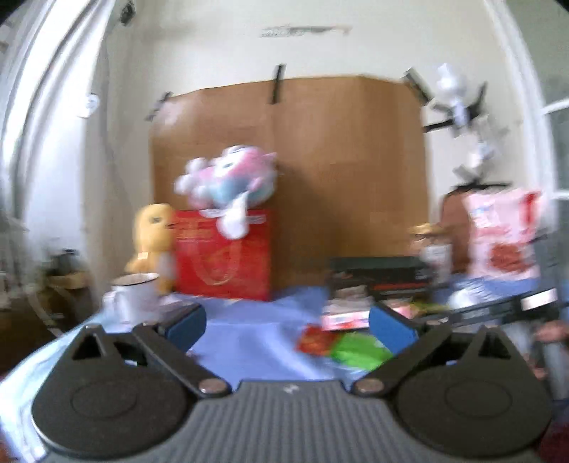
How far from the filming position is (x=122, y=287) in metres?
0.379

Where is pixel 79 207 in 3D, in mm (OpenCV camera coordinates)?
(-560, -98, 529)

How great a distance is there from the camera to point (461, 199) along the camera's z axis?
59.0cm

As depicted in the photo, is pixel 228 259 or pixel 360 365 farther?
pixel 228 259

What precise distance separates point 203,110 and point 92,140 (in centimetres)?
33.2

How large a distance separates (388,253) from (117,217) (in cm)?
76.3

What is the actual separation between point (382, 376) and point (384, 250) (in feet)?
2.032

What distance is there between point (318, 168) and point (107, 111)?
0.647m

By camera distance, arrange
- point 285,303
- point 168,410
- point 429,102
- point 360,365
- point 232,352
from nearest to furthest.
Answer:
point 168,410
point 360,365
point 232,352
point 285,303
point 429,102

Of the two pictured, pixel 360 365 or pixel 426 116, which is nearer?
pixel 360 365

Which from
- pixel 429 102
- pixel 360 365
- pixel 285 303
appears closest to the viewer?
pixel 360 365

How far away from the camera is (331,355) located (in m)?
0.307

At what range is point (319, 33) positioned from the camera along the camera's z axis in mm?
568

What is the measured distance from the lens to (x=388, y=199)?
61.9 cm

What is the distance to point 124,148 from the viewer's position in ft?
2.102

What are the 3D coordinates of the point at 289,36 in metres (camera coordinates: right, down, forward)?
(-0.005, -0.582, 0.574)

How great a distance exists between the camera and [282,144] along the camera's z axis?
61.8 cm

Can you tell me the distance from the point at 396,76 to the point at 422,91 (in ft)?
0.266

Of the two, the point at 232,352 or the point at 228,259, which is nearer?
the point at 232,352

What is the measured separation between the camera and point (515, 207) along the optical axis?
0.473 metres

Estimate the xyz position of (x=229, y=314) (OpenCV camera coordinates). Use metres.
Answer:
(-0.112, 0.126, 0.462)

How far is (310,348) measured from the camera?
1.087 feet

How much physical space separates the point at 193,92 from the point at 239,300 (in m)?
0.565
